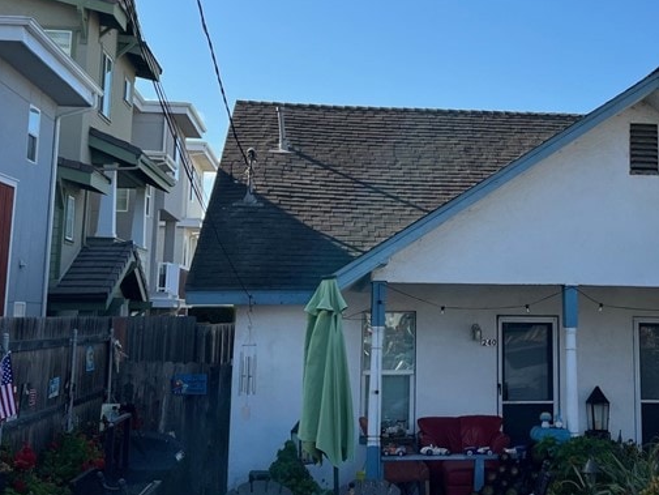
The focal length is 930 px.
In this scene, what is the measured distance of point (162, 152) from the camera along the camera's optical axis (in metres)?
30.0

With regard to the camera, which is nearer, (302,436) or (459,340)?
(302,436)

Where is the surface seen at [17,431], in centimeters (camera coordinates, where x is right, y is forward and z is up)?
(-361, 1183, -212)

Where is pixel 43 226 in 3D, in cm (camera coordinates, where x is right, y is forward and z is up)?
(-549, 1909, 46)

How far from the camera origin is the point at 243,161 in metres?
15.5

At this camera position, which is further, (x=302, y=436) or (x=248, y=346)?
(x=248, y=346)

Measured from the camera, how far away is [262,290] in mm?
12524

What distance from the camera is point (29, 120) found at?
17902mm

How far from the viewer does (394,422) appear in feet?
43.2

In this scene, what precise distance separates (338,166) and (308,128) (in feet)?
4.44

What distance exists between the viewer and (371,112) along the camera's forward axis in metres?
17.1

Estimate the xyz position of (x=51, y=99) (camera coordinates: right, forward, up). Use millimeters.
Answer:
(-5381, 18930, 2922)

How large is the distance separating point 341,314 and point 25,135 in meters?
9.62

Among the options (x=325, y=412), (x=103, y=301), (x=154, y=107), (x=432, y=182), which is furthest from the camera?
(x=154, y=107)

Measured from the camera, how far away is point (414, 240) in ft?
37.4

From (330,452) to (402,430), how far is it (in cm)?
335

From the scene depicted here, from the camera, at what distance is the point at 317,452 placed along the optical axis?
1071cm

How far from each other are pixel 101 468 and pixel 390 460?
4614mm

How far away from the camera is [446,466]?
1156 centimetres

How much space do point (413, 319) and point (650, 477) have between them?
19.3 feet

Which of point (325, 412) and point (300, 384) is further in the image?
point (300, 384)

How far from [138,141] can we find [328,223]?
17052 mm

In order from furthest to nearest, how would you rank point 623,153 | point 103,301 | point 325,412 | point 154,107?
point 154,107, point 103,301, point 623,153, point 325,412
